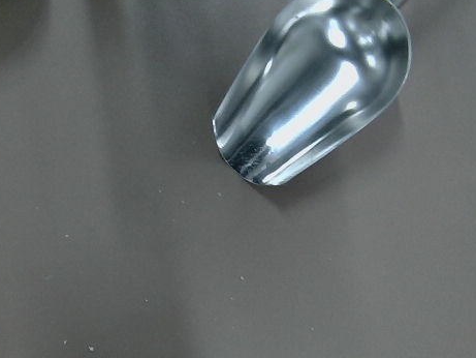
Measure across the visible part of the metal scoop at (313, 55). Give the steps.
Physical size ≈ 9.5 cm
Opposite edges: (271, 25), (386, 107)
Size in the image = √((386 - 271)² + (107 - 25)²) = 141 px
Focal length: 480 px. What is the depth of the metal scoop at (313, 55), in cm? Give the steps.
Depth = focal length · physical size / size in the image = 480 · 9.5 / 141 = 32.3 cm
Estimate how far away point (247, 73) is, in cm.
32.9
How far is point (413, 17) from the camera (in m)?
0.358
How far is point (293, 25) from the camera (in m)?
0.326
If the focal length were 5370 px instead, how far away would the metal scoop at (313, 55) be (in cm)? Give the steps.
Depth = focal length · physical size / size in the image = 5370 · 9.5 / 141 = 361.8 cm
